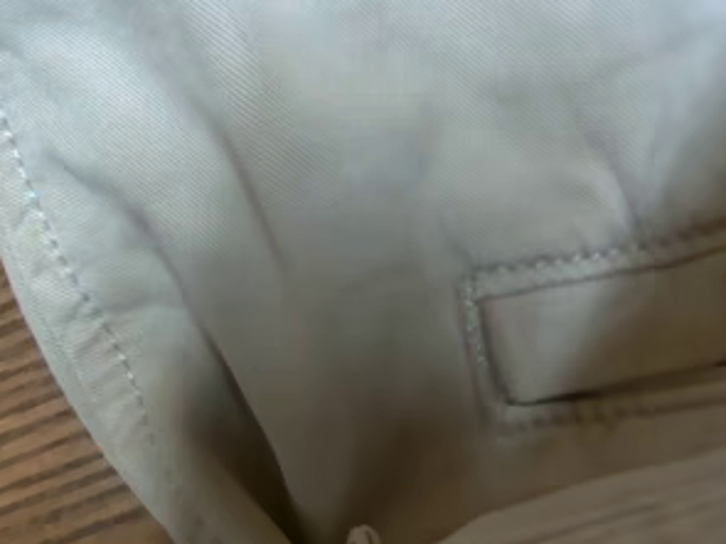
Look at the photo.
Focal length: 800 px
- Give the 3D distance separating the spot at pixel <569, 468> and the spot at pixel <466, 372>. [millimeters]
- 20 millimeters
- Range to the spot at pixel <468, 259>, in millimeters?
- 109 millimeters
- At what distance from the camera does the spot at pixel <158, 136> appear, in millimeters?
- 107 millimeters
